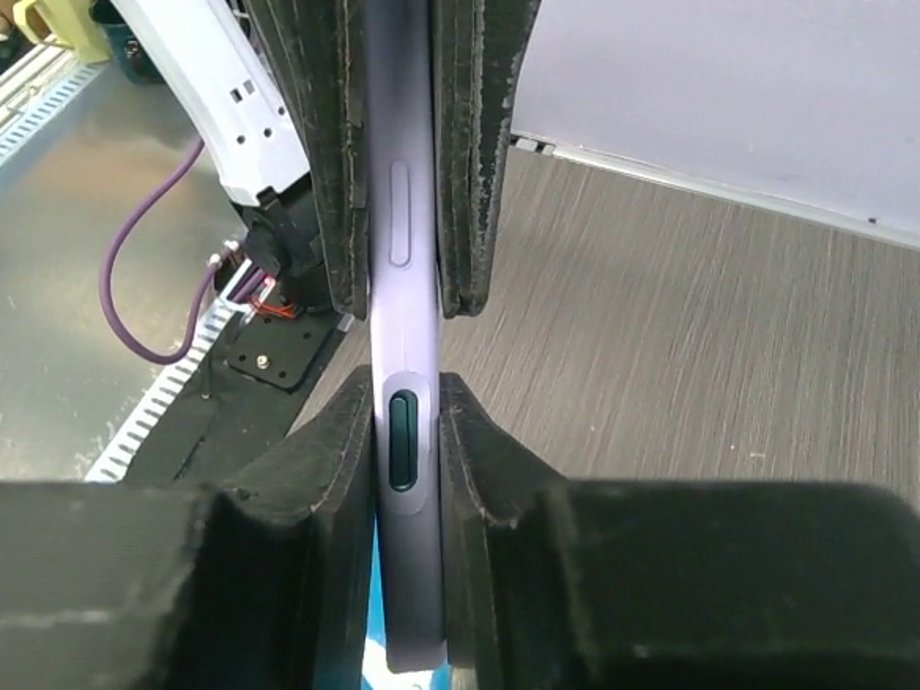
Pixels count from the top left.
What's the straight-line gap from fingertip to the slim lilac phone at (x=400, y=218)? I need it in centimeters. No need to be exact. 6 centimetres
